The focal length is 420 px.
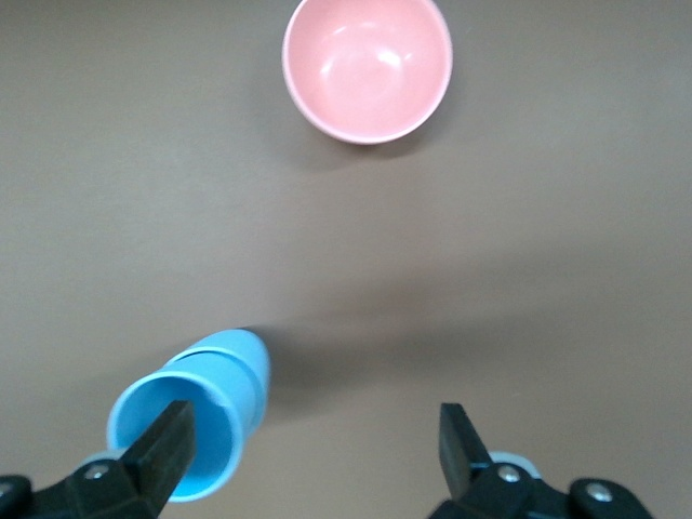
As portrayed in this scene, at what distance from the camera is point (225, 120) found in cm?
38.3

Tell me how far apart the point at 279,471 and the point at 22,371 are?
0.263m

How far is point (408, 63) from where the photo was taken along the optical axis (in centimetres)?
37.0

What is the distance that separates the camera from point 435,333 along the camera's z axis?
0.413 m

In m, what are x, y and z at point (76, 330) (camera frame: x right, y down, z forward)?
(-0.258, 0.065, 0.392)

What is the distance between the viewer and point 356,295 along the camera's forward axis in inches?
15.96

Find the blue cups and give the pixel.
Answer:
[210,401]

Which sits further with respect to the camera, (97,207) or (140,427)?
(97,207)

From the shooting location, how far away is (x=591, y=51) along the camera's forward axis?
0.399m

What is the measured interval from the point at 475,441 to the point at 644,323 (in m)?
0.406

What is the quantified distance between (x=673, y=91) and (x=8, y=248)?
65.2 centimetres

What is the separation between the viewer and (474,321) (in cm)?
41.5

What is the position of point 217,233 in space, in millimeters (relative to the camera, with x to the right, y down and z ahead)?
(-123, -26, 392)

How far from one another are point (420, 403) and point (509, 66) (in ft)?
1.114

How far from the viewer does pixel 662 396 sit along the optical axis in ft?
1.423

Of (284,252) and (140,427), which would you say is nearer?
(140,427)

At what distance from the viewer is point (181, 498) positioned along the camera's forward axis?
8.98 inches
